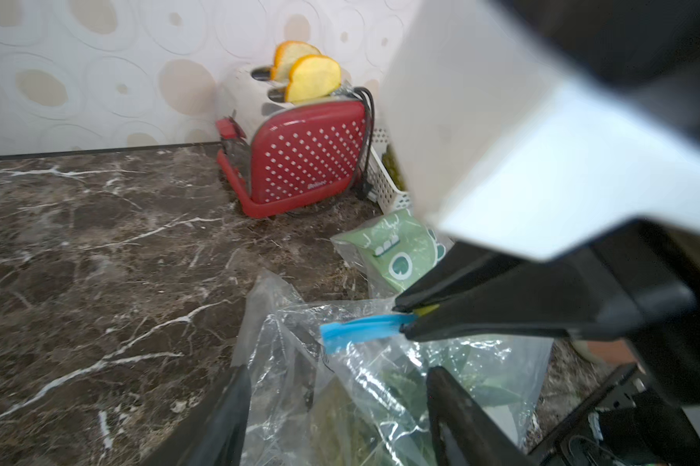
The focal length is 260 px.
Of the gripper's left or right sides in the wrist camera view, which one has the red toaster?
left
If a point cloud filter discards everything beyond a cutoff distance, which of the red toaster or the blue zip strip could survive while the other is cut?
the blue zip strip
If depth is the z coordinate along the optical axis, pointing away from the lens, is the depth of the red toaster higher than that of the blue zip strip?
yes
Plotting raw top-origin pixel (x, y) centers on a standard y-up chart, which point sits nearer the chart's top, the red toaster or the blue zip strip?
the blue zip strip
